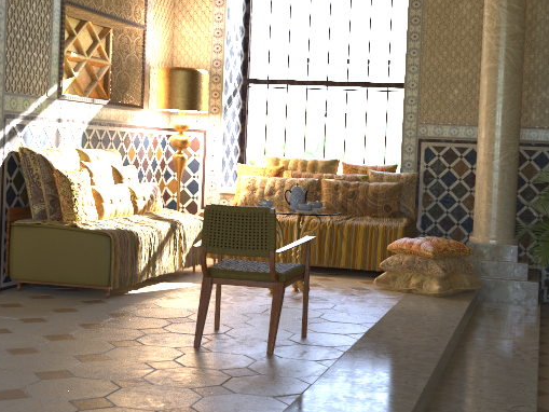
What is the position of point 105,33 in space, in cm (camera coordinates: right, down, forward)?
(-233, -238, 1329)

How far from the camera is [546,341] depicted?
1081cm

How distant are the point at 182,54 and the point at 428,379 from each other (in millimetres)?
8896

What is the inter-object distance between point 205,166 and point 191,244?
2.66 m

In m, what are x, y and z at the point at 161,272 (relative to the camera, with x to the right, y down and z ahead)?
(-1.35, 0.79, 11.55)

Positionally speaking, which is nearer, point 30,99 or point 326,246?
point 30,99

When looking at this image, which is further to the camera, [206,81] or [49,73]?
[206,81]

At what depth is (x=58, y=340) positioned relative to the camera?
8.22m

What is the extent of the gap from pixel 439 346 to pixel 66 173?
15.1ft

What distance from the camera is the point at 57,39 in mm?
11540

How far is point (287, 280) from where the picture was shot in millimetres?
8240

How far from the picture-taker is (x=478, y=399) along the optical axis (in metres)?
7.40

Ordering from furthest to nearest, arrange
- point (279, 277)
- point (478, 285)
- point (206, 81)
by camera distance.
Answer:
point (206, 81)
point (478, 285)
point (279, 277)

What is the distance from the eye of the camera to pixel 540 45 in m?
13.4

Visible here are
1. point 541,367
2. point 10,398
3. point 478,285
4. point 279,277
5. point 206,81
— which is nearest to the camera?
point 10,398

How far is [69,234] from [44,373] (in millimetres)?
3573

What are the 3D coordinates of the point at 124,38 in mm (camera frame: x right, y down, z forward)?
(-2121, -2384, 13655)

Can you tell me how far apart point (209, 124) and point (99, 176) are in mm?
3509

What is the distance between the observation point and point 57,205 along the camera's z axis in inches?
422

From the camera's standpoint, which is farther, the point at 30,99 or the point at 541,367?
the point at 30,99

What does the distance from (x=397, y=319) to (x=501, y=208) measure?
3.70m

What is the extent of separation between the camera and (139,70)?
13893 mm

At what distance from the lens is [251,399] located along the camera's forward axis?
6.48 metres
